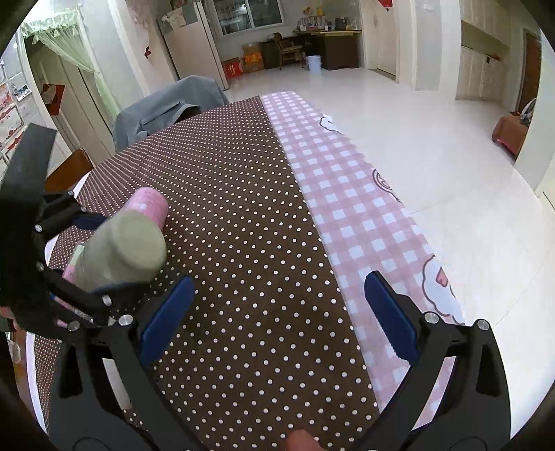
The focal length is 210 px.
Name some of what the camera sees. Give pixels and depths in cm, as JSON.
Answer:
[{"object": "cup", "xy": [121, 250], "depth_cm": 13.6}]

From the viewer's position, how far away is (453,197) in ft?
3.419

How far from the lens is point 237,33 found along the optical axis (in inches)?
129.75

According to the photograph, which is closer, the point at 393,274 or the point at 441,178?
the point at 393,274

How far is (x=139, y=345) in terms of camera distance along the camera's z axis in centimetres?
5.6

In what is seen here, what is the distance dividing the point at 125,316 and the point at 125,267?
98 millimetres

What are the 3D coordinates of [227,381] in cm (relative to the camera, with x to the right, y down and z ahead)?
(-4.2, 13.7, 13.3)

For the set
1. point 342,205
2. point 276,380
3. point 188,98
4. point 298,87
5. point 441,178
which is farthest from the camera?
point 298,87

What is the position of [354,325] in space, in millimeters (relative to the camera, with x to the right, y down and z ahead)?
(61, 89, 148)

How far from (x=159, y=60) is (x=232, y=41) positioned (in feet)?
7.391

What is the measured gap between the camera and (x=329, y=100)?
2119mm

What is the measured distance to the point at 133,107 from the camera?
641 mm

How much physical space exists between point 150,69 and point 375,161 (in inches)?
99.46

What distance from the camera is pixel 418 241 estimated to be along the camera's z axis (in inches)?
7.07

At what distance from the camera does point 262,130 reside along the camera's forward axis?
0.356 m

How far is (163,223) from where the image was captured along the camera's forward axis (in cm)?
23.8

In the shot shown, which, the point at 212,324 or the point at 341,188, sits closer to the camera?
the point at 212,324

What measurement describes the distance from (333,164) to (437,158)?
1.578 metres
